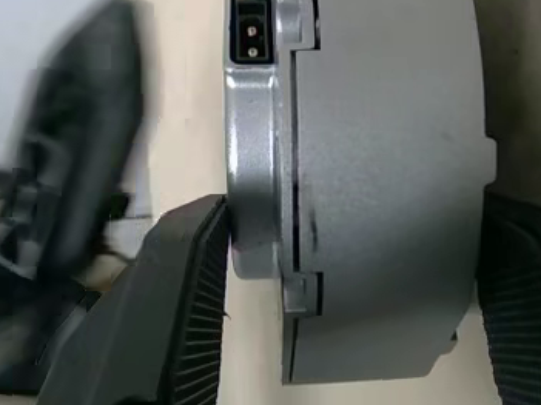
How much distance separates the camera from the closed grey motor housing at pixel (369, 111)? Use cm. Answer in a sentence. Its depth is about 8.0cm.
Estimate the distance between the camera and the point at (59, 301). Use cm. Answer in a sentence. It's 16.7cm away.
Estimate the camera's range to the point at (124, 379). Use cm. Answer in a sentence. It's 6.3cm away.
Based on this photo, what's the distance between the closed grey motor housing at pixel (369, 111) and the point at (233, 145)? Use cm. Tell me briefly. Close to 2.4cm.
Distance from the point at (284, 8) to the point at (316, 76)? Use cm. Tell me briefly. Approximately 1.1cm.
